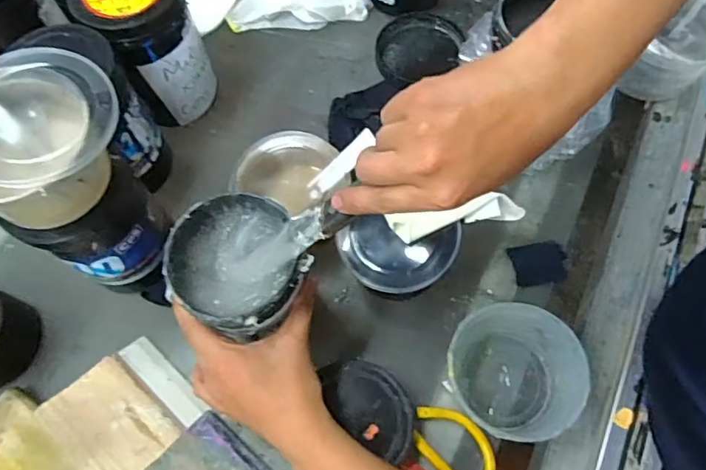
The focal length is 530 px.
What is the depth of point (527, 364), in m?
0.454
